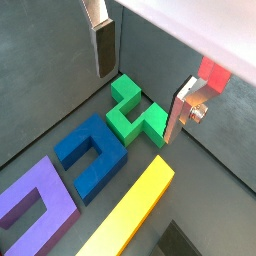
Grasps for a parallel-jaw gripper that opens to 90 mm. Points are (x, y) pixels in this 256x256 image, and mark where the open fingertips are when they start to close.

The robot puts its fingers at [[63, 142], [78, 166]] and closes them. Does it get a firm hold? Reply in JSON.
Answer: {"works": true}

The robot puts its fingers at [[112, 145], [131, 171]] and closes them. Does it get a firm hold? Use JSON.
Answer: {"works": false, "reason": "finger_hits_object"}

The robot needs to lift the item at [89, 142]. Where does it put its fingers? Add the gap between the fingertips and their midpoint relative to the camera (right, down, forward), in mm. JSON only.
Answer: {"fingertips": [[66, 134], [86, 164]], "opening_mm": 74, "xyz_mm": [-99, 30, 319]}

